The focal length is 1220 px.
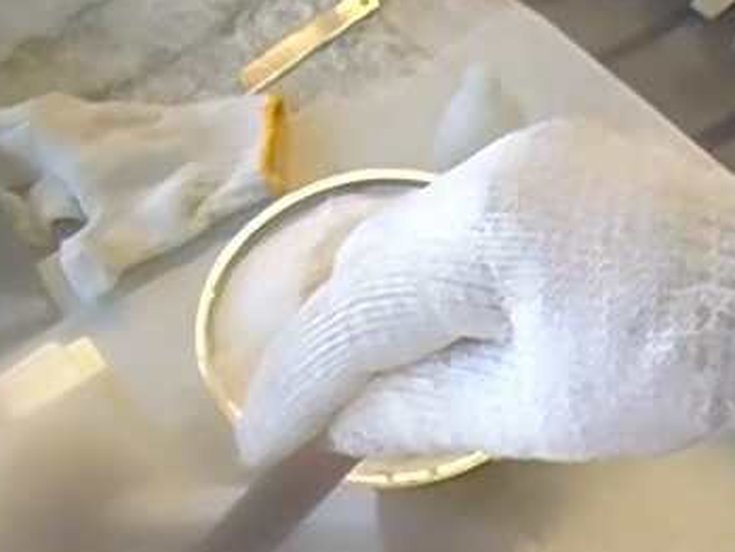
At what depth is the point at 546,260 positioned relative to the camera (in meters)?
0.25

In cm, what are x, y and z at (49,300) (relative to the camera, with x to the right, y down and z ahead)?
(-14.4, 1.1, 55.1)

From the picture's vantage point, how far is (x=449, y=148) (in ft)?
1.77

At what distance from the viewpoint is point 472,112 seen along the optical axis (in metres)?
0.53

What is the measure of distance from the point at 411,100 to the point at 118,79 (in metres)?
0.17

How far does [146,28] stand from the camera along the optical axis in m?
0.67

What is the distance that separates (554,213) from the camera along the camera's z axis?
25.6 centimetres

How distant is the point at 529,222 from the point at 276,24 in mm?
444

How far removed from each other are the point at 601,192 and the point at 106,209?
36.3cm

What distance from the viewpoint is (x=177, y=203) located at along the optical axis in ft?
1.90

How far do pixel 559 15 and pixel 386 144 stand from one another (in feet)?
4.53

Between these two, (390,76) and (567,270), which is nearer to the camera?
(567,270)

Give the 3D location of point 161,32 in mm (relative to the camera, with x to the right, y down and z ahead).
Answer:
(-113, -133, 673)

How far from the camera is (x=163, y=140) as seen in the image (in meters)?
0.60

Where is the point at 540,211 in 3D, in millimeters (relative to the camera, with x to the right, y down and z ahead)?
(36, -13, 256)

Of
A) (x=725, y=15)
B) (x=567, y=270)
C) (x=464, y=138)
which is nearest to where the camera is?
(x=567, y=270)

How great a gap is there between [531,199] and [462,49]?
1.322ft

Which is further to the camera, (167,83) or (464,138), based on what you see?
(167,83)

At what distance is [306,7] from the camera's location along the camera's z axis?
67.7cm

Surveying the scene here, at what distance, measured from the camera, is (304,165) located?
0.59 meters

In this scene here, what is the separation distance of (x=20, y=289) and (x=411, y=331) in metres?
0.33

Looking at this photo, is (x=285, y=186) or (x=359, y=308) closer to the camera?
(x=359, y=308)

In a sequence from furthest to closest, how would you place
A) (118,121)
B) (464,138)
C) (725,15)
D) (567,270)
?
(725,15), (118,121), (464,138), (567,270)
